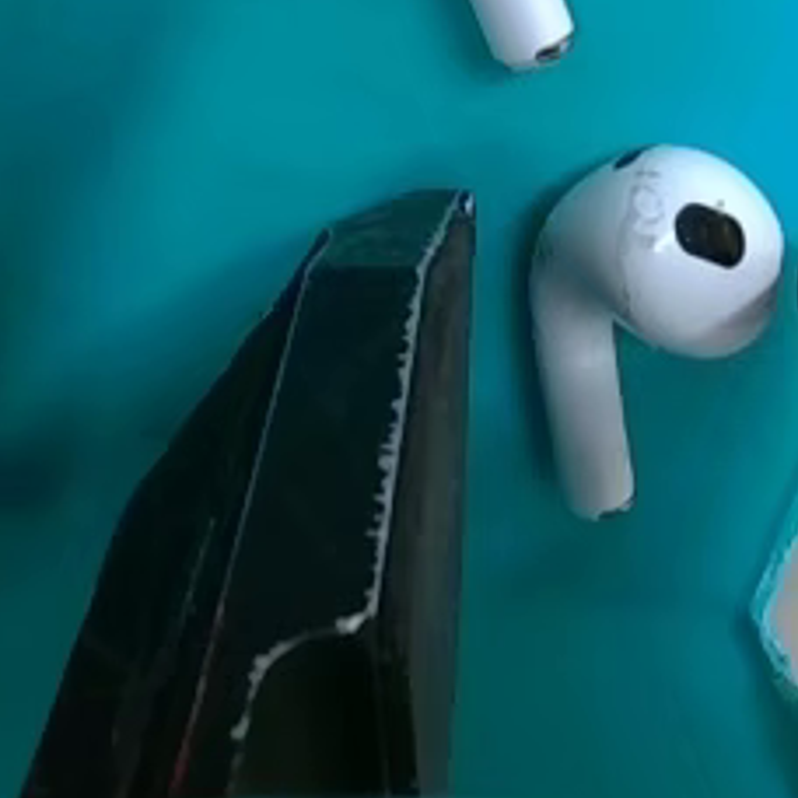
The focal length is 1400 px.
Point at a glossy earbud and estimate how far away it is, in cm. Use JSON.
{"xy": [666, 250], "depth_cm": 9.5}
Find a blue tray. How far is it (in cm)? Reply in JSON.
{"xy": [190, 26], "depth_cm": 9.4}
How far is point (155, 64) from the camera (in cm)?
9.4
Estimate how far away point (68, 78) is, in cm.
9.3
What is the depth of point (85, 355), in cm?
9.9
